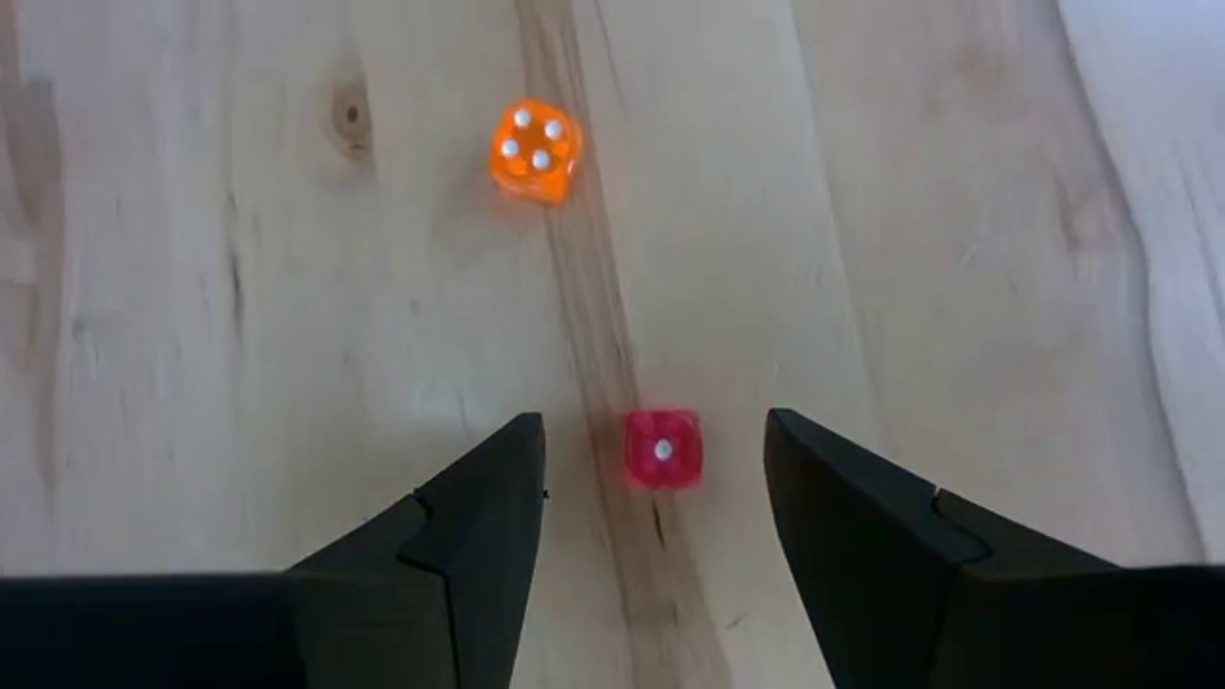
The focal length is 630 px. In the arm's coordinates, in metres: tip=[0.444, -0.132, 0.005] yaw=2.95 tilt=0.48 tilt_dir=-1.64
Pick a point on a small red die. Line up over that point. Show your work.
Small red die: pixel (661, 429)
Going straight down, the gripper lands at: (670, 447)
Offset right in the picture ≈ -0.002 m
Offset up in the picture ≈ 0.003 m
Picture right, in the arm's axes = (cos(yaw), sin(yaw)) = (cos(2.95), sin(2.95)) = (-0.982, 0.190)
Picture up, in the arm's axes = (-sin(yaw), cos(yaw)) = (-0.190, -0.982)
Move = offset right × picture right + offset up × picture up = -0.002 × (-0.982, 0.190) + 0.003 × (-0.190, -0.982) = (0.001, -0.003) m
New position = tip + move = (0.444, -0.132) + (0.001, -0.003) = (0.445, -0.135) m
Distance to move = √(0.001² + (-0.003)²) = 0.003 m
Already lined up (within 0.02 m)? 0.003 < 0.02, so yes
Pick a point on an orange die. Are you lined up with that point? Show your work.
Orange die: pixel (538, 136)
Going straight down, the gripper lands at: (670, 447)
Offset right in the picture ≈ -0.024 m
Offset up in the picture ≈ 0.054 m
Picture right, in the arm's axes = (cos(yaw), sin(yaw)) = (cos(2.95), sin(2.95)) = (-0.982, 0.190)
Picture up, in the arm's axes = (-sin(yaw), cos(yaw)) = (-0.190, -0.982)
Move = offset right × picture right + offset up × picture up = -0.024 × (-0.982, 0.190) + 0.054 × (-0.190, -0.982) = (0.013, -0.058) m
New position = tip + move = (0.444, -0.132) + (0.013, -0.058) = (0.457, -0.190) m
Distance to move = √(0.013² + (-0.058)²) = 0.059 m
Lined up (within 0.02 m)? 0.059 ≥ 0.02, so no
